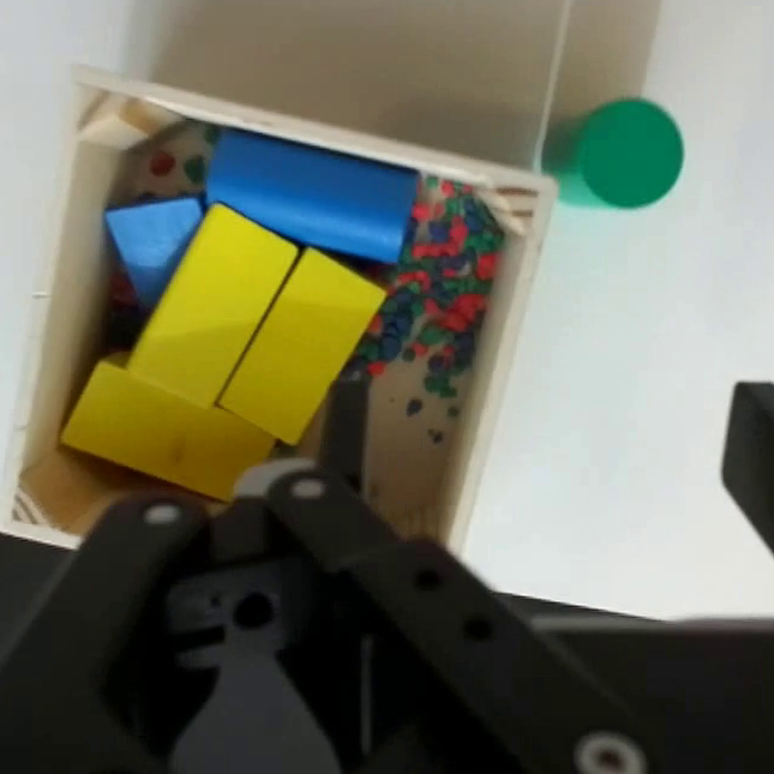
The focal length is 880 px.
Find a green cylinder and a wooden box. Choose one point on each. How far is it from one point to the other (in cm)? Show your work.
Green cylinder: pixel (630, 154), depth: about 27.0 cm
Wooden box: pixel (492, 366), depth: about 26.6 cm
Difference in the image plane: about 7.8 cm
Depth difference = 27.0 - 26.6 = 0.4 cm
Distance = sqrt(difference in the image plane^2 + depth difference^2) = sqrt(7.8^2 + 0.4^2) = 7.8 cm
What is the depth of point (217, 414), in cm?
27.6
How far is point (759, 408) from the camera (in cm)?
15.1
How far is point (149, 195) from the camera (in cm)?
28.9
